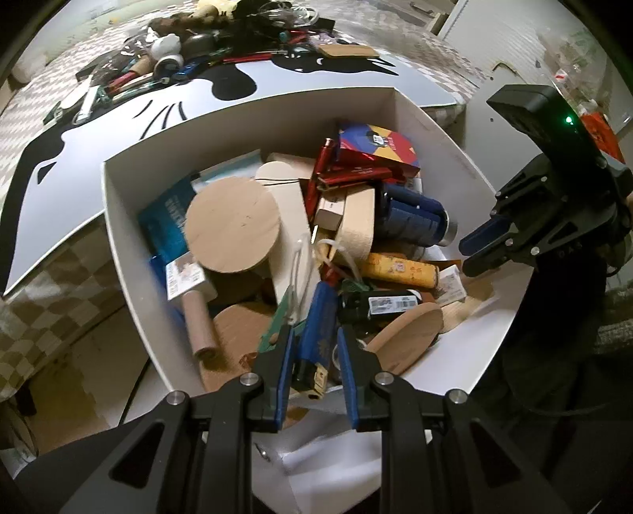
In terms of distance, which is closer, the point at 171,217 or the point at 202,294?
the point at 202,294

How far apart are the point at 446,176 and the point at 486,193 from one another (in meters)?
0.052

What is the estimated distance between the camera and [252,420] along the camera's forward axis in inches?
2.56

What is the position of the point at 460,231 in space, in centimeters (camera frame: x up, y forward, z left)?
(4.9, 25.4, -17.7)

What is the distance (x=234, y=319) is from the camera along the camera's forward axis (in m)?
0.158

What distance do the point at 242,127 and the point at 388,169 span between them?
0.146 meters

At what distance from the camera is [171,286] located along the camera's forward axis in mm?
147

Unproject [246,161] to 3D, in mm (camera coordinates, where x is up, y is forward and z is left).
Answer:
(91, 183, 57)

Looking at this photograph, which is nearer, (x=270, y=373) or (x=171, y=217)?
(x=270, y=373)

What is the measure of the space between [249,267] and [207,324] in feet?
0.148

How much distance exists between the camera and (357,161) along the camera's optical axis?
0.705ft

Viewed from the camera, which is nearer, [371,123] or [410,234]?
[410,234]

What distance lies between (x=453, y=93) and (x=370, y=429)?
0.590m

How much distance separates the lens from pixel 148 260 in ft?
0.508

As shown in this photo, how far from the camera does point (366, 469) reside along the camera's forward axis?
107 mm

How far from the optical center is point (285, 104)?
0.173 meters

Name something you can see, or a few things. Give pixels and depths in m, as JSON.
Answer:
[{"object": "sheet", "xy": [290, 80], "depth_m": 0.247}]

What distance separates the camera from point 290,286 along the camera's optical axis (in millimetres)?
166
